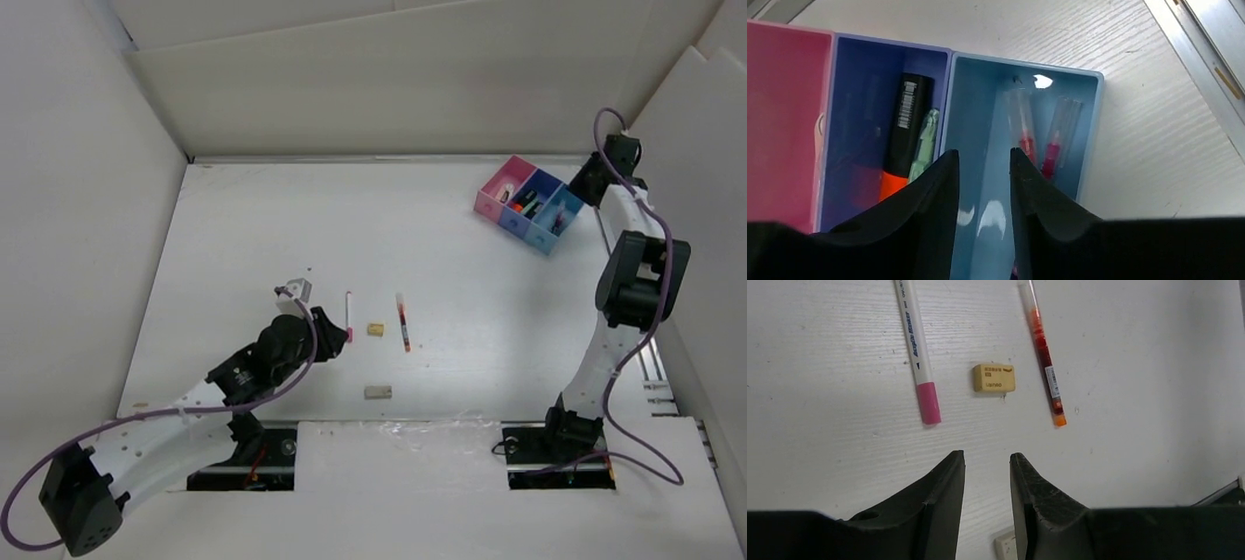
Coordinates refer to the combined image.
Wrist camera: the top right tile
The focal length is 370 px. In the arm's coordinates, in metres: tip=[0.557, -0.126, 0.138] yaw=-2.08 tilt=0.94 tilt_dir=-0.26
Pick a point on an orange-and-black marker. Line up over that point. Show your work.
Orange-and-black marker: at (898, 134)
Going straight down, the gripper lands at: (1038, 140)
Offset right in the picture: about -0.096 m
Offset up in the picture: about 0.005 m
Picture right, in the arm's axes = (cos(yaw), sin(yaw)) = (cos(-2.08), sin(-2.08)) = (-0.487, -0.873)
Picture up, in the arm's axes = (-sin(yaw), cos(yaw)) = (0.873, -0.487)
Move = offset right * picture right + offset up * picture up = -0.096 * (-0.487, -0.873) + 0.005 * (0.873, -0.487) = (0.051, 0.081) m
New position = tip + move = (0.557, -0.126) + (0.051, 0.081) = (0.608, -0.045) m
Length of the move = sqrt(0.051^2 + 0.081^2) = 0.096 m
Lined up to begin with (within 0.02 m)? 0.096 >= 0.02, so no
